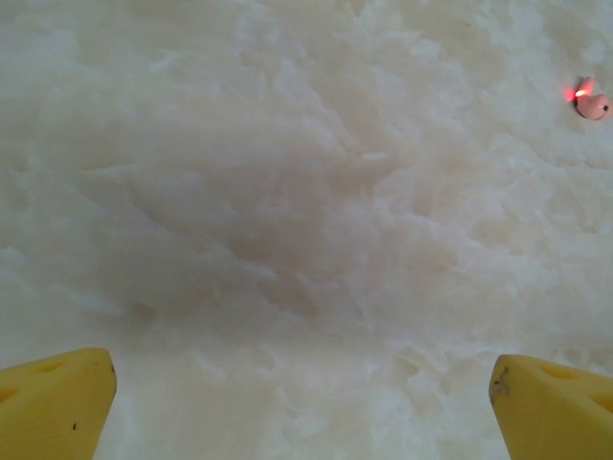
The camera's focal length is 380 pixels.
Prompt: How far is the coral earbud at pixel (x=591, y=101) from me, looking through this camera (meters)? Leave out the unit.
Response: 0.238

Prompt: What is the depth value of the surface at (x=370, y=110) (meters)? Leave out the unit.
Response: 0.209

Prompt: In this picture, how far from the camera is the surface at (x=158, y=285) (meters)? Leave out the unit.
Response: 0.162

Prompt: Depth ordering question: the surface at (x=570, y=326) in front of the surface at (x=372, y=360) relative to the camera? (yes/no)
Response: No

